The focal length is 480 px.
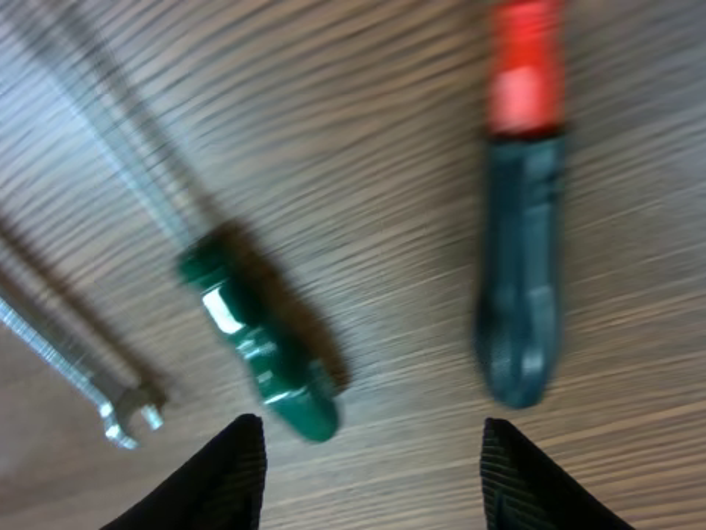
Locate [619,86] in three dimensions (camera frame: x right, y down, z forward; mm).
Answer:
(57, -38, 98)

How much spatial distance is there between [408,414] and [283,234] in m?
0.076

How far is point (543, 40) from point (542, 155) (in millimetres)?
21

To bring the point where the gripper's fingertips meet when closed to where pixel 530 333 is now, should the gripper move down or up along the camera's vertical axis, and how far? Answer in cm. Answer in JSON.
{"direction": "up", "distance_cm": 1.8}

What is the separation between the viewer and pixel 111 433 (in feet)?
0.526

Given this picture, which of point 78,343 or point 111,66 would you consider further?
point 78,343

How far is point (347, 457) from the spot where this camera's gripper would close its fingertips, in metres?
0.092

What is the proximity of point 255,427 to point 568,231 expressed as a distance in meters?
0.087

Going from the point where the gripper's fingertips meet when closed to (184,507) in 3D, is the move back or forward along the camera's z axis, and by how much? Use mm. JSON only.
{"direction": "back", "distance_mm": 34}

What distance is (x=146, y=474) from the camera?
20.4cm

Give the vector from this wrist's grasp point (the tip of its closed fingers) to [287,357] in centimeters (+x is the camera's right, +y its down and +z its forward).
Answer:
(-2.2, -0.8, 4.3)

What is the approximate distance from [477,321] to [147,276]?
0.097 metres

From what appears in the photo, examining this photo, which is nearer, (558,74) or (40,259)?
(558,74)

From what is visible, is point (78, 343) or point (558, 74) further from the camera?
point (78, 343)

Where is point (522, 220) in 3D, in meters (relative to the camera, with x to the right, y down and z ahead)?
(0.036, -0.009, 0.099)

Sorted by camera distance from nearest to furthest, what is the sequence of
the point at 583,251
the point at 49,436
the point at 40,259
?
the point at 583,251, the point at 40,259, the point at 49,436

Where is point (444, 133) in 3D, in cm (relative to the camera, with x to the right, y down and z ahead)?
(2.1, -3.0, 10.9)

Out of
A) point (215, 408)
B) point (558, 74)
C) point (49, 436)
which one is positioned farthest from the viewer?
point (49, 436)

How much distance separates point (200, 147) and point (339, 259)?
0.149ft

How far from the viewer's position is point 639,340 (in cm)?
13.2

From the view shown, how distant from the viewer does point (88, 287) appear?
15.1 cm

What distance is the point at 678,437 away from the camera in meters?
0.150

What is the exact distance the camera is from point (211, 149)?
12.0cm

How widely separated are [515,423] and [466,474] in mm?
33

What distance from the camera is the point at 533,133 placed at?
9.2 centimetres

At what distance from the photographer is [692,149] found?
10.3 centimetres

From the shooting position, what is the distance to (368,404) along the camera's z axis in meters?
0.162
